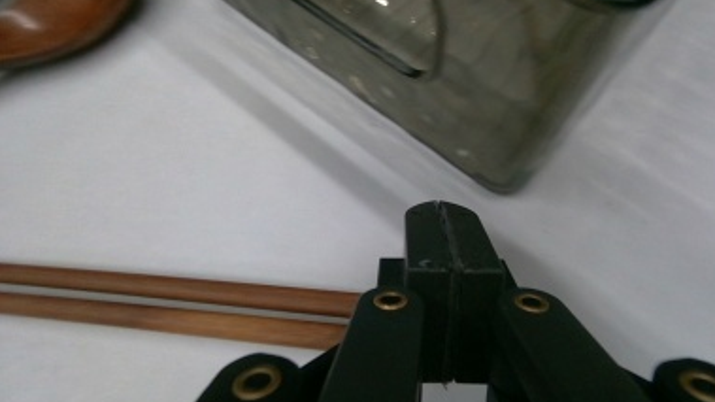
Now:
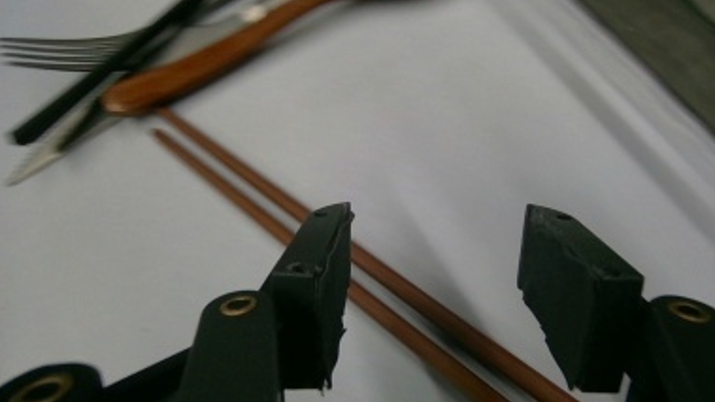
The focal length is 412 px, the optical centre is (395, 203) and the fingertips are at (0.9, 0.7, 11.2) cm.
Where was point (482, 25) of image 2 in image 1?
[159, 73]
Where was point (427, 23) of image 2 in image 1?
[95, 84]
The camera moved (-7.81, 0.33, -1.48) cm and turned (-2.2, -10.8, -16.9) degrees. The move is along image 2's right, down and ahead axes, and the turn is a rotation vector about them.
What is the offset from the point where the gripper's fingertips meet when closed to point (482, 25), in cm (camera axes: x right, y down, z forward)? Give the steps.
Same point in image 1: (159, 73)
Lens distortion: small
With the camera's turn undone = (159, 73) rotated by (2.2, 10.8, 16.9) degrees = (295, 17)
Shift in x = 295 - 482 = -187 px
Pixels from centre = 295 - 395 = -100 px
Depth = (focal length × move right - pixels from centre × move ahead) / shift = (412 × (-7.81) - (-100) × (-1.48)) / (-187) = (-3217.72 - 148) / (-187) = -3365.72 / (-187) = 18.0 cm
Right of the camera = (x - centre x) × depth / focal length = (482 - 395) × 18.0 / 412 = 3.8 cm
Down from the camera = (y - centre y) × depth / focal length = (25 - 203) × 18.0 / 412 = -7.8 cm
Offset = (right, down, depth) - fingertips = (3.8, -7.8, 18.0) - (0.9, 0.7, 11.2) = (2.9, -8.5, 6.8) cm
Would closing now pinch that exact spot? no
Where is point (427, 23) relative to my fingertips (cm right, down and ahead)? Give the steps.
Same point in image 1: (95, 84)
Lens distortion: small
With the camera's turn undone = (95, 84) rotated by (2.2, 10.8, 16.9) degrees = (240, 15)
Shift in x = 240 - 427 = -187 px
Pixels from centre = 240 - 395 = -155 px
Depth = (focal length × move right - pixels from centre × move ahead) / shift = (412 × (-7.81) - (-155) × (-1.48)) / (-187) = (-3217.72 - 229.4) / (-187) = -3447.12 / (-187) = 18.4 cm
Right of the camera = (x - centre x) × depth / focal length = (427 - 395) × 18.4 / 412 = 1.4 cm
Down from the camera = (y - centre y) × depth / focal length = (23 - 203) × 18.4 / 412 = -8.0 cm
Offset = (right, down, depth) - fingertips = (1.4, -8.0, 18.4) - (0.9, 0.7, 11.2) = (0.5, -8.7, 7.2) cm
Would closing now pinch that exact spot? no
